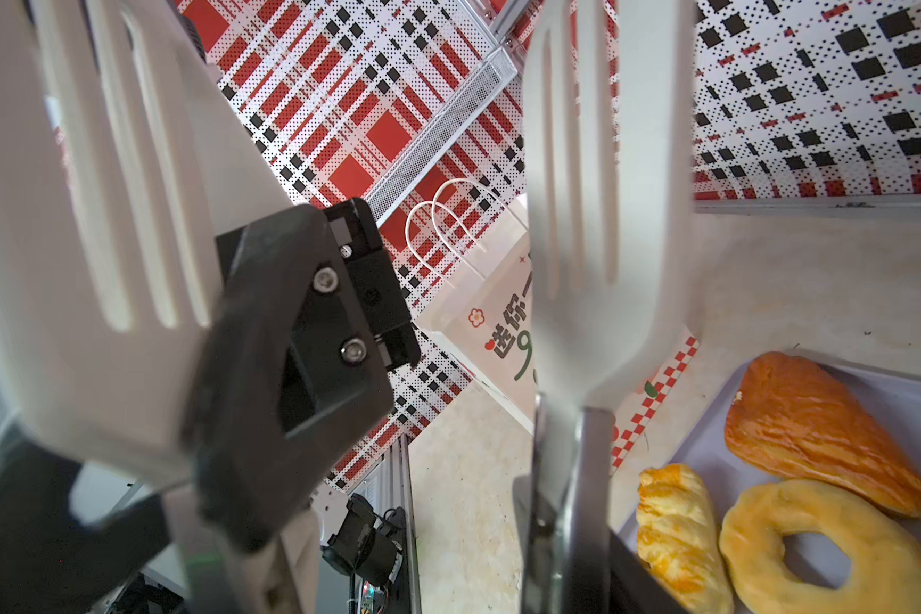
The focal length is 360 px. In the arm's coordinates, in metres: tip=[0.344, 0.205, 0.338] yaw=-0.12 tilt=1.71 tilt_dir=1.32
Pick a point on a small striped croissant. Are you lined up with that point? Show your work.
Small striped croissant: pixel (677, 536)
Where the gripper would land, going straight down: below the picture
Error right in the picture: about 0.029 m
Error up in the picture: about 0.150 m
Picture right, in the arm's axes = (cos(yaw), sin(yaw)) = (cos(-0.12), sin(-0.12)) = (0.993, -0.120)
Picture up, in the arm's axes = (-sin(yaw), cos(yaw)) = (0.120, 0.993)
Move = error right * picture right + error up * picture up = 0.029 * (0.993, -0.120) + 0.150 * (0.120, 0.993) = (0.047, 0.145) m
New position = tip + move = (0.344, 0.205) + (0.047, 0.145) = (0.391, 0.350) m
Distance to move = sqrt(0.047^2 + 0.145^2) = 0.152 m
Lined up (within 0.02 m)? 0.152 >= 0.02, so no
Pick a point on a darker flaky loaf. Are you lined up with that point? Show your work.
Darker flaky loaf: pixel (801, 430)
Where the gripper would land, going straight down: below the picture
Error right in the picture: about 0.153 m
Error up in the picture: about 0.160 m
Picture right, in the arm's axes = (cos(yaw), sin(yaw)) = (cos(-0.12), sin(-0.12)) = (0.993, -0.120)
Picture up, in the arm's axes = (-sin(yaw), cos(yaw)) = (0.120, 0.993)
Move = error right * picture right + error up * picture up = 0.153 * (0.993, -0.120) + 0.160 * (0.120, 0.993) = (0.171, 0.141) m
New position = tip + move = (0.344, 0.205) + (0.171, 0.141) = (0.515, 0.346) m
Distance to move = sqrt(0.171^2 + 0.141^2) = 0.222 m
Lined up (within 0.02 m)? 0.222 >= 0.02, so no
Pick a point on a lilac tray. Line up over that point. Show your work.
Lilac tray: pixel (726, 469)
Where the gripper would land, going straight down: below the picture
Error right in the picture: about 0.098 m
Error up in the picture: about 0.197 m
Picture right, in the arm's axes = (cos(yaw), sin(yaw)) = (cos(-0.12), sin(-0.12)) = (0.993, -0.120)
Picture up, in the arm's axes = (-sin(yaw), cos(yaw)) = (0.120, 0.993)
Move = error right * picture right + error up * picture up = 0.098 * (0.993, -0.120) + 0.197 * (0.120, 0.993) = (0.121, 0.184) m
New position = tip + move = (0.344, 0.205) + (0.121, 0.184) = (0.465, 0.389) m
Distance to move = sqrt(0.121^2 + 0.184^2) = 0.220 m
Lined up already (within 0.02 m)? 0.220 >= 0.02, so no
